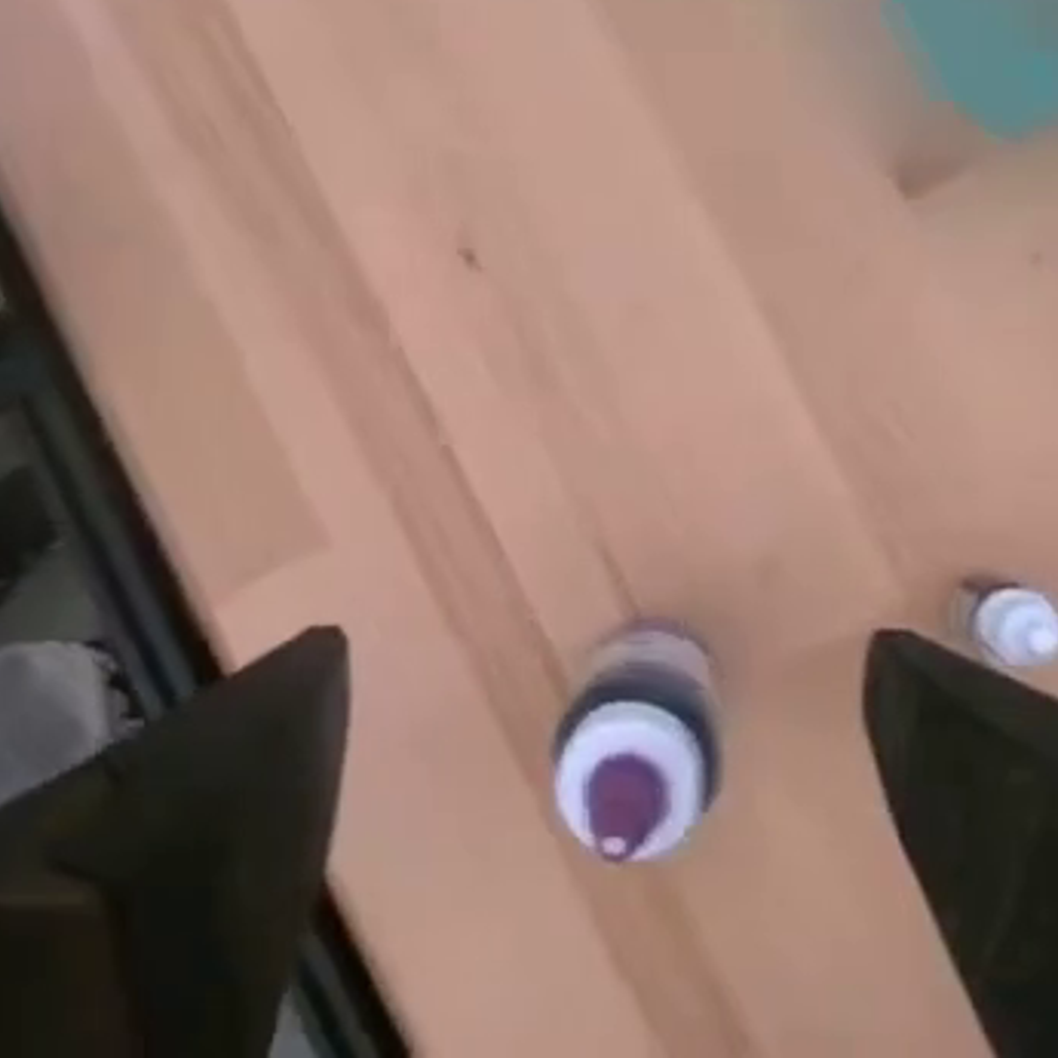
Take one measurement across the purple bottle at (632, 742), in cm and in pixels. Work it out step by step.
True size ≈ 3.3 cm
Endpoints: (556, 742), (716, 742)
Size in the image = 716 − 556 = 160 px
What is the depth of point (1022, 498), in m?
0.26
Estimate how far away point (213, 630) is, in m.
0.31
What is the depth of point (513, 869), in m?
0.29
